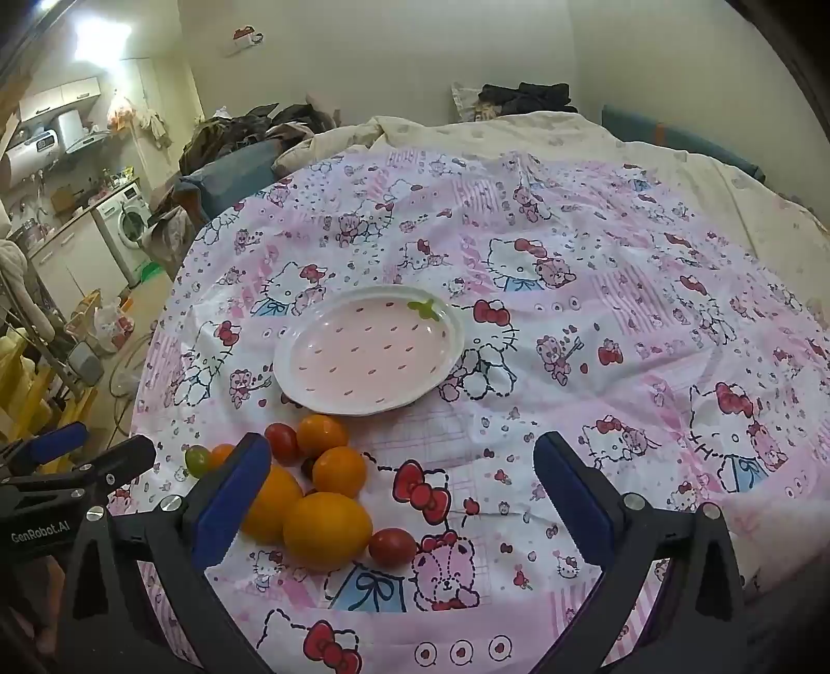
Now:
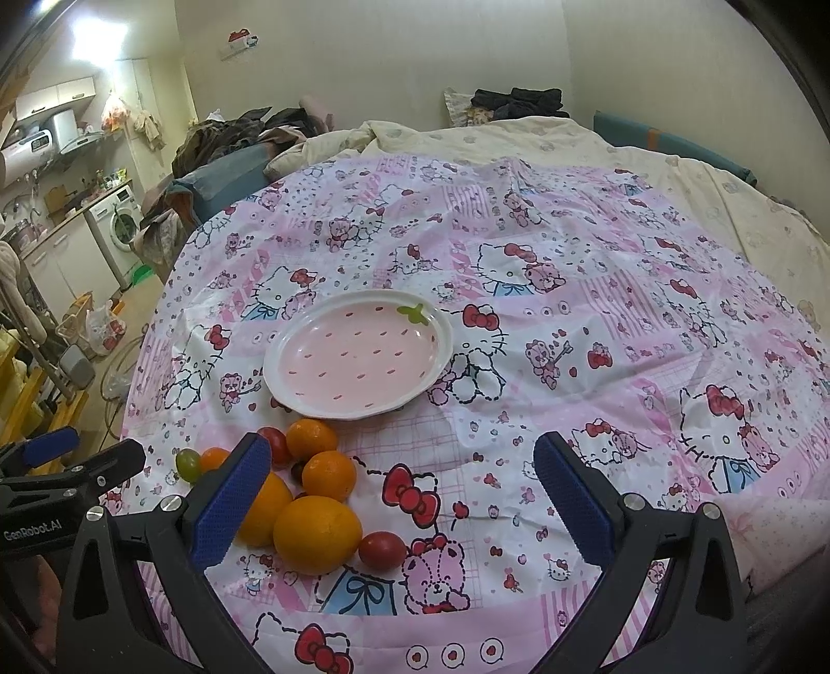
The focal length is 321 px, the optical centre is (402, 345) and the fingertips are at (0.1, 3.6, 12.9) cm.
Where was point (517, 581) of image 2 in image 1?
[527, 578]
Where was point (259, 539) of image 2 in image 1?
[268, 535]
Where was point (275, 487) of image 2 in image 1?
[285, 484]
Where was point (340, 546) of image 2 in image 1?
[350, 542]
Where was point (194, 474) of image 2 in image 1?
[203, 470]
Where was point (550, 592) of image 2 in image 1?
[559, 590]
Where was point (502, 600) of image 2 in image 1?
[511, 597]
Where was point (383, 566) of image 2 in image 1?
[393, 562]
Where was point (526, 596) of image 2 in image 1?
[535, 593]
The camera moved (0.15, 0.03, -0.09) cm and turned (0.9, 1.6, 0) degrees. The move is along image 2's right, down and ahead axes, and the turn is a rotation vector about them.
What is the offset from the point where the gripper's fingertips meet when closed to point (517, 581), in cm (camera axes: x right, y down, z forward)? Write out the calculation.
Same point in image 1: (527, 578)
Lens distortion: too large to triangulate
Depth by eye ≈ 15.4 cm
Right of the camera ≈ 7.4 cm
Down from the camera ≈ 15.2 cm
Offset = (right, down, depth) - fingertips = (7.4, 15.2, 15.4) - (0.1, 3.6, 12.9) = (7.3, 11.6, 2.5) cm
Between the fingers? no
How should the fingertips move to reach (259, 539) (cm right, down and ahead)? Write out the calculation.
Same point in image 1: (268, 535)
Lens distortion: too large to triangulate
Depth by eye ≈ 18.7 cm
Right of the camera ≈ -10.5 cm
Down from the camera ≈ 14.3 cm
Offset = (right, down, depth) - fingertips = (-10.5, 14.3, 18.7) - (0.1, 3.6, 12.9) = (-10.6, 10.7, 5.8) cm
Between the fingers? no
